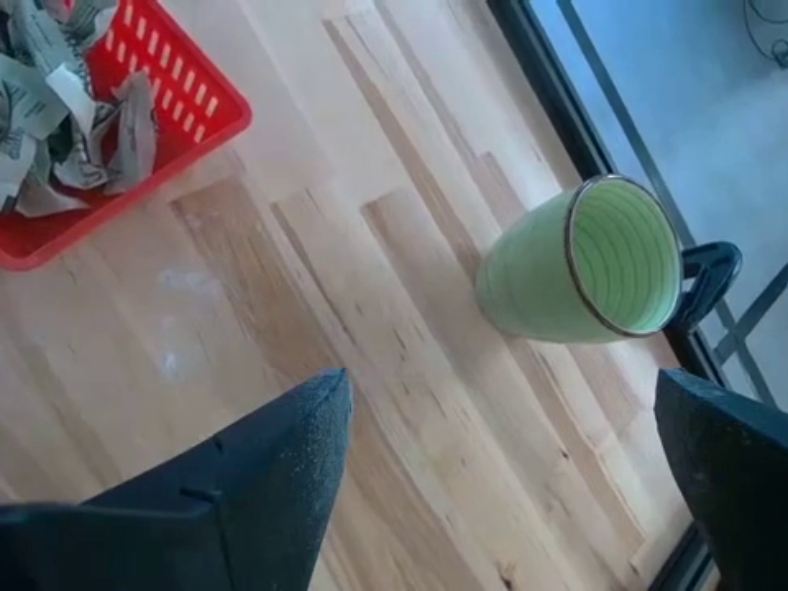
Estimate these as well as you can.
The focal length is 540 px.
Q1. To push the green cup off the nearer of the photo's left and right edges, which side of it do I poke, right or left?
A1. Left

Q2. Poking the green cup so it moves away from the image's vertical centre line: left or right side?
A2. Left

